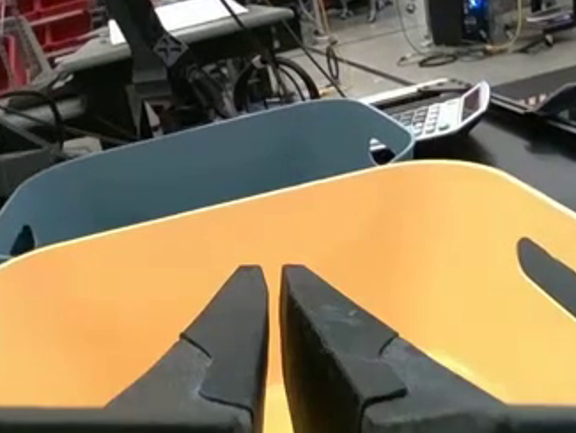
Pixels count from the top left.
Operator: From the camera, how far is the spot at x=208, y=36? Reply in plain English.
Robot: The distance from the camera to the spot at x=208, y=36 is 107.6 cm.
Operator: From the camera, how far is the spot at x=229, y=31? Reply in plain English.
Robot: The distance from the camera to the spot at x=229, y=31 is 109.2 cm.
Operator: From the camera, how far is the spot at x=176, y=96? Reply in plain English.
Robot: The distance from the camera to the spot at x=176, y=96 is 71.7 cm.
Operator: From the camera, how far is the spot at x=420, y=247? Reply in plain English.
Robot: The distance from the camera to the spot at x=420, y=247 is 32.5 cm.
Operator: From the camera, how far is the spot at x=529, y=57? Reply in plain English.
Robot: The distance from the camera to the spot at x=529, y=57 is 410.3 cm.
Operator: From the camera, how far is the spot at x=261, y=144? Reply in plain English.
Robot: The distance from the camera to the spot at x=261, y=144 is 49.4 cm.
